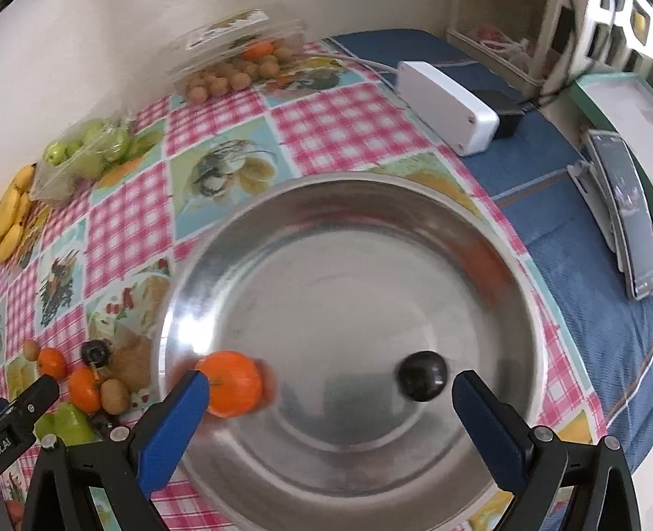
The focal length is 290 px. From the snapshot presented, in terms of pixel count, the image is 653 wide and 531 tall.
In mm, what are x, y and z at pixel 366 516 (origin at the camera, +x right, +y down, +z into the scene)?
(23, 145, 119)

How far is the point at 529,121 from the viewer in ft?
0.842

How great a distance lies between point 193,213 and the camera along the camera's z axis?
0.773 ft

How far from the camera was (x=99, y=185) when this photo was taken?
282mm

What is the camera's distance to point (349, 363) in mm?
171

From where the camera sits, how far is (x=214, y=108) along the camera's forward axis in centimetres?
30.6

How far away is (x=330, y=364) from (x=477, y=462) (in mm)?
111

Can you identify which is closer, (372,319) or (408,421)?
(408,421)

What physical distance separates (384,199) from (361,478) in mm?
181

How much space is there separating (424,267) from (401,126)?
0.154m

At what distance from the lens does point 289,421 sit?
0.520ft

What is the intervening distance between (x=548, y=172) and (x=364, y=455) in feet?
1.004

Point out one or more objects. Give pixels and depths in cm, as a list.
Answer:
- plum (423, 375): 14.1 cm
- metal bowl (354, 498): 13.1 cm

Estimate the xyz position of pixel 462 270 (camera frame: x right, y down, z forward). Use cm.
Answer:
(9.0, 0.2, 17.7)

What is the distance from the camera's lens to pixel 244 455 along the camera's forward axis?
0.487 feet

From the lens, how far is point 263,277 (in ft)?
0.652

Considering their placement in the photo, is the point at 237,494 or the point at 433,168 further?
the point at 433,168

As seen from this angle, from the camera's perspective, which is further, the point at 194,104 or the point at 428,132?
the point at 194,104
